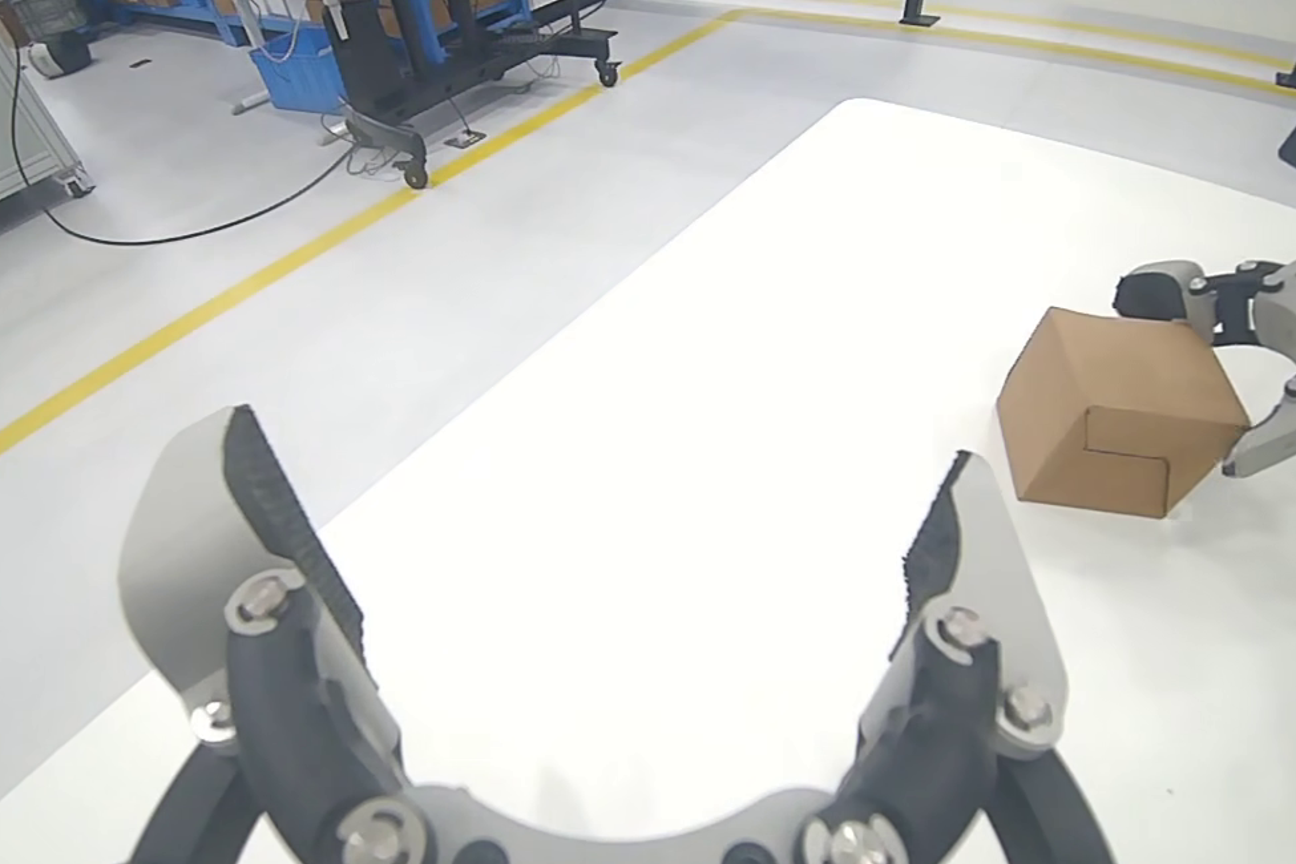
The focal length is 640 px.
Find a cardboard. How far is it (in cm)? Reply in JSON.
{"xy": [1113, 412], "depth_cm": 30.3}
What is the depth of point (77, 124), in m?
2.93
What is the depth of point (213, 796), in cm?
7.7
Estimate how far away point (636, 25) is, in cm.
301.4
